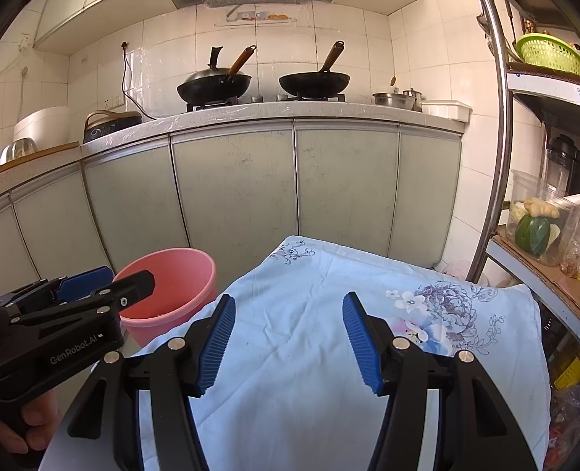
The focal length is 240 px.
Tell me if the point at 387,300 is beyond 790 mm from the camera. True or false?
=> False.
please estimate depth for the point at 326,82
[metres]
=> 0.780
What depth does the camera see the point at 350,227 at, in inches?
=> 34.7
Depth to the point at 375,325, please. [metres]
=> 0.091
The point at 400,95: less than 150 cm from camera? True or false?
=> True.
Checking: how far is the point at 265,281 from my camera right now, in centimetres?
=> 37.2
